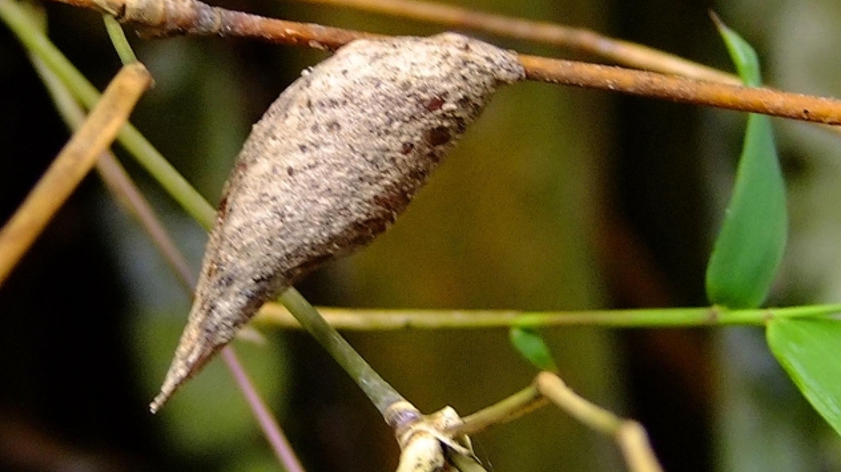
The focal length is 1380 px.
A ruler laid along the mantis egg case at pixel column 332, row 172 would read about 22 mm.
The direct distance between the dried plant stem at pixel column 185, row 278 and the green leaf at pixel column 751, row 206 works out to 34 mm.
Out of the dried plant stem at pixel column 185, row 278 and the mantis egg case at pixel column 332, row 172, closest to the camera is the mantis egg case.
